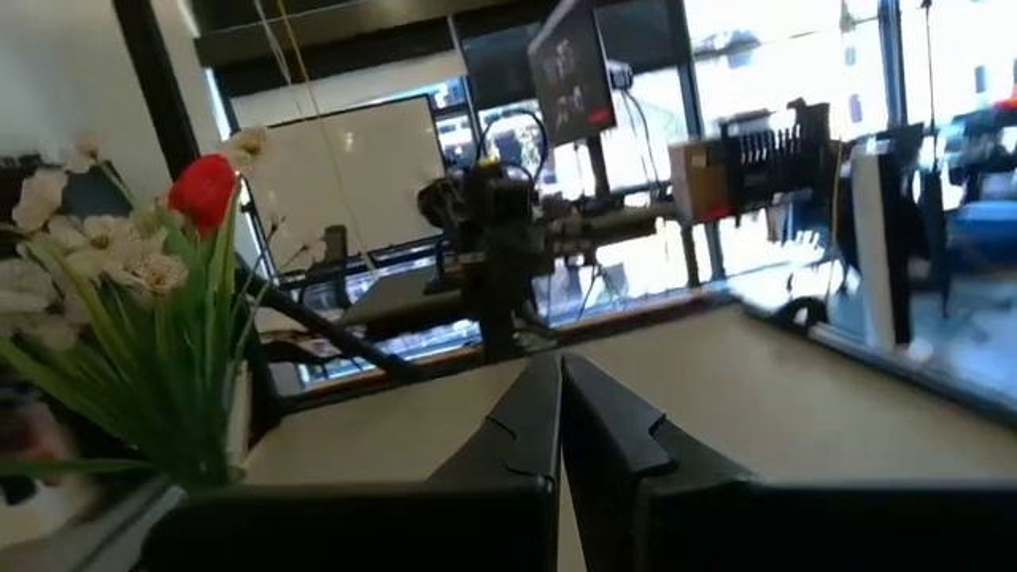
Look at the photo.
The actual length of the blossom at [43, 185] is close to 33 millimetres.
